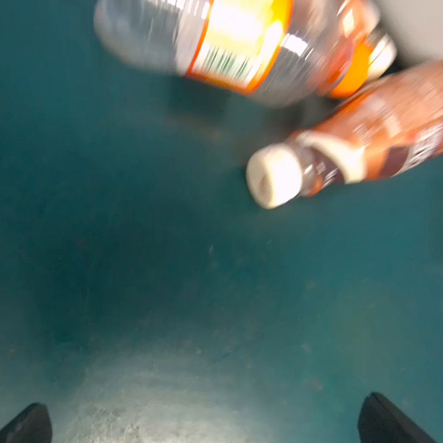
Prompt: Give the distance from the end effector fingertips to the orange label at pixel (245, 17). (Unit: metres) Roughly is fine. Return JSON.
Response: {"value_m": 0.15}

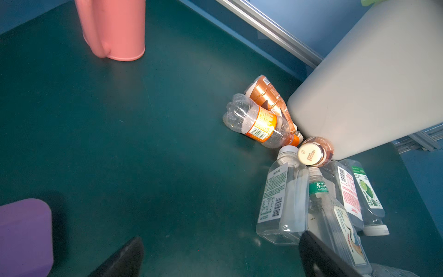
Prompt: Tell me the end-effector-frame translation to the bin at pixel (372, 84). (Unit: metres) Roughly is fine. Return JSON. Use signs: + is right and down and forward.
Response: {"right_m": 0.27, "down_m": -0.06, "forward_m": 0.22}

